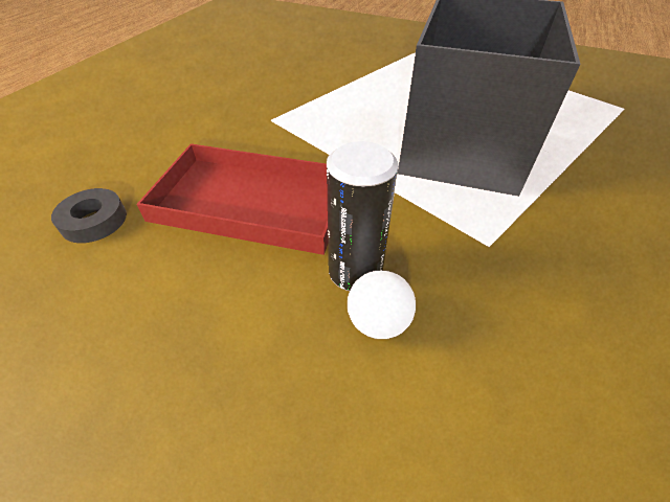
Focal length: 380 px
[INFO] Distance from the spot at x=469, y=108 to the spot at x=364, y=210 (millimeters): 203 mm
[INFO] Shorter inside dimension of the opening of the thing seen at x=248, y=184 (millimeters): 114 mm
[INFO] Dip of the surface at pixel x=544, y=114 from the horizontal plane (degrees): 90 deg
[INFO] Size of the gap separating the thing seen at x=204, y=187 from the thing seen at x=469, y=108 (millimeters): 64 mm
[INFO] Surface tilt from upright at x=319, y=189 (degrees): 90 deg
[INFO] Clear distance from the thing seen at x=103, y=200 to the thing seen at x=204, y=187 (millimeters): 23 mm
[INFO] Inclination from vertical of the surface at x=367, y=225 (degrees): 0 deg
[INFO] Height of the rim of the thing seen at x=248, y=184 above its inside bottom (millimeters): 23 mm
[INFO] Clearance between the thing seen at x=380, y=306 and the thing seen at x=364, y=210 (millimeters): 5 mm
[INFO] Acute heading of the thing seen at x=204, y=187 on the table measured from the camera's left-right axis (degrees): 14 deg
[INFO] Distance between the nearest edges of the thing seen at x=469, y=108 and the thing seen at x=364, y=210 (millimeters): 142 mm
